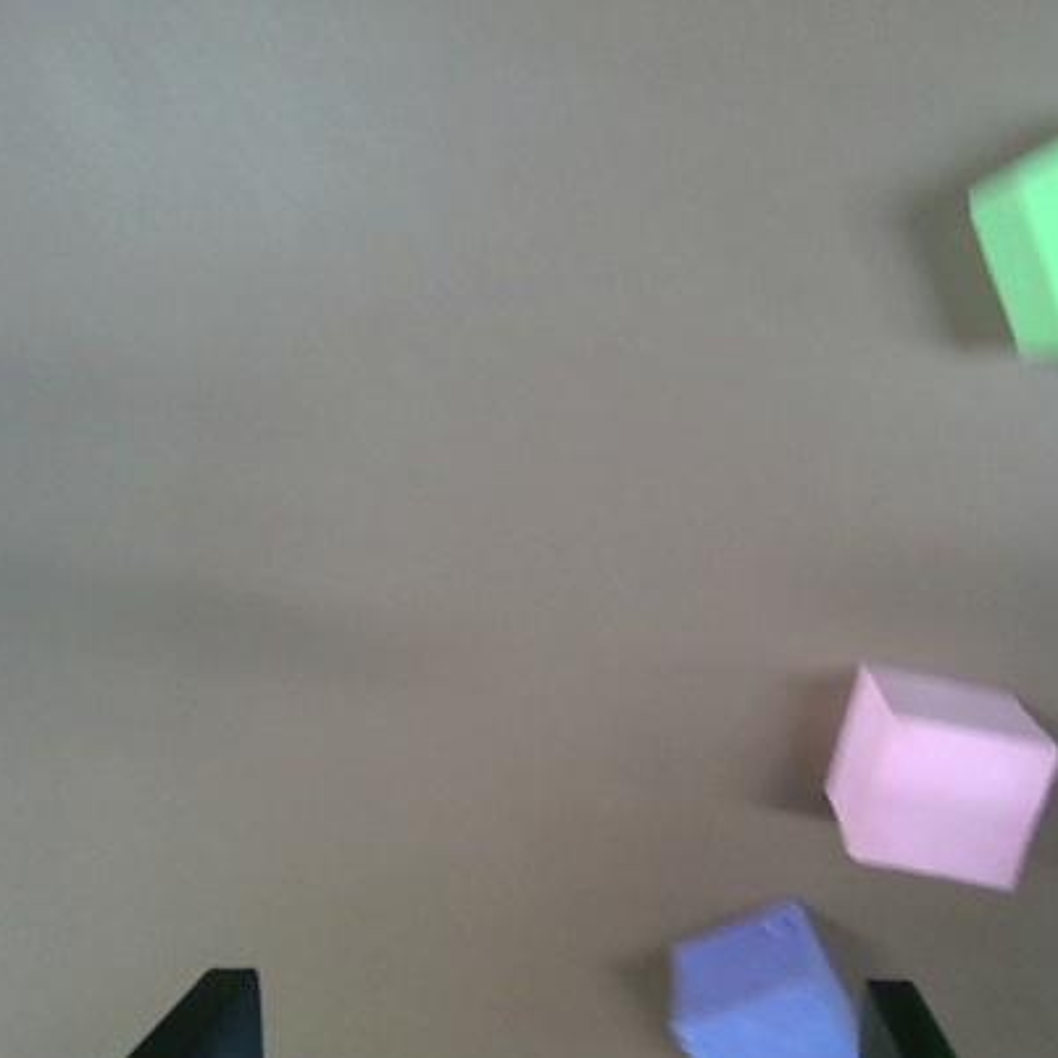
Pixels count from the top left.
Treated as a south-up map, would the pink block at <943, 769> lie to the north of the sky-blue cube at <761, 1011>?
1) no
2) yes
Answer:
1
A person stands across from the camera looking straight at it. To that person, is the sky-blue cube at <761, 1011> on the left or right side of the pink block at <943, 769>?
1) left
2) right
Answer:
2
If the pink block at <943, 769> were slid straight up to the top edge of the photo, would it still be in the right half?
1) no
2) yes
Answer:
2
